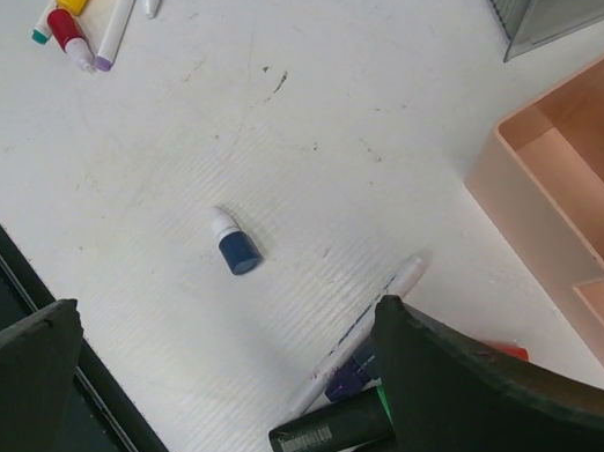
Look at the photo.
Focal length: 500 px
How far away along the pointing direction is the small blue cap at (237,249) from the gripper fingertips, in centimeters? 12.6
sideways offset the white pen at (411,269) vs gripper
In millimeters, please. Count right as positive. +113
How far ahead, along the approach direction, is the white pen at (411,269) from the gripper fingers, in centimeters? 10.4
